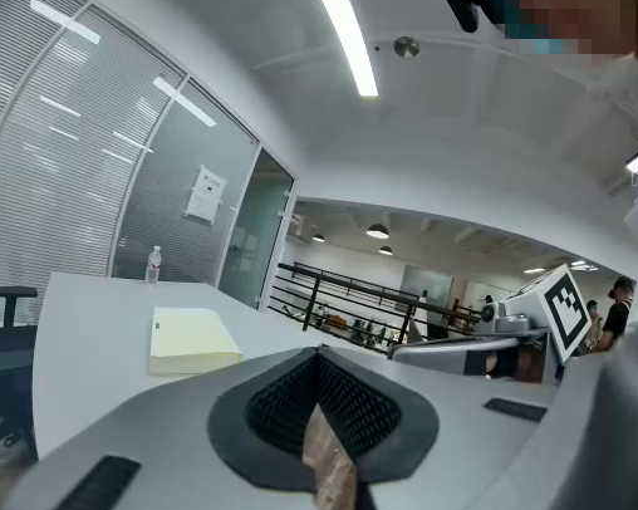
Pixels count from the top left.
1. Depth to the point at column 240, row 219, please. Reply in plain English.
From where the picture was taken, the point at column 240, row 219 is about 2.23 m away.
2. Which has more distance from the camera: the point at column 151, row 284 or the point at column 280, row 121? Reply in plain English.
Of the point at column 280, row 121 and the point at column 151, row 284, the one farther from the camera is the point at column 280, row 121.
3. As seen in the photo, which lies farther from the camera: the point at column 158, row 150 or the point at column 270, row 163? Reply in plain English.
Checking the point at column 158, row 150 against the point at column 270, row 163, the farther from the camera turns out to be the point at column 270, row 163.
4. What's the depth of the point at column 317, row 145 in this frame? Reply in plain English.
The distance between the camera and the point at column 317, row 145 comes out to 2.94 m.
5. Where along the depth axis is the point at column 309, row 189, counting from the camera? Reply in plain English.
The point at column 309, row 189 appears at a camera distance of 2.85 m.
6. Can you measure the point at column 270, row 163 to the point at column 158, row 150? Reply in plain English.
The point at column 270, row 163 and the point at column 158, row 150 sit about 1.42 m from each other.
